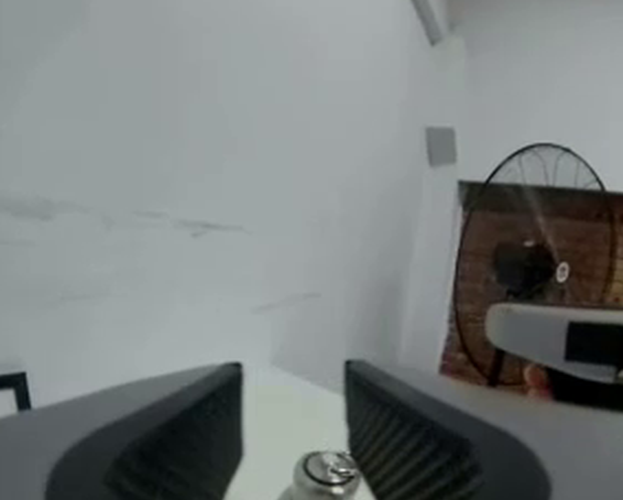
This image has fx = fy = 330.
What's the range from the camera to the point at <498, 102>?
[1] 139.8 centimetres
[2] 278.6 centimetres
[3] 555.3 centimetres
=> 1
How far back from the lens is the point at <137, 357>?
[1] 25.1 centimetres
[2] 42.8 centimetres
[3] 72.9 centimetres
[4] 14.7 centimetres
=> 2
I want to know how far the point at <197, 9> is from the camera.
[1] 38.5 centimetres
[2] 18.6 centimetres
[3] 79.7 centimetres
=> 1
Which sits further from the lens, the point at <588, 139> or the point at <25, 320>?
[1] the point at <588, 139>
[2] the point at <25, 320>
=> 1
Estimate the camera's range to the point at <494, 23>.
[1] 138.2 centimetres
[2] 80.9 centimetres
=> 1
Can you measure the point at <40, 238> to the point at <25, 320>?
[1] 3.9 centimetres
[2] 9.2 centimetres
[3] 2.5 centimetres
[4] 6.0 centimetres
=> 2
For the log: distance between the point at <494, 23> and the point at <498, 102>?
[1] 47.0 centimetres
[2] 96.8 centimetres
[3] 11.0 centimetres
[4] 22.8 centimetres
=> 1
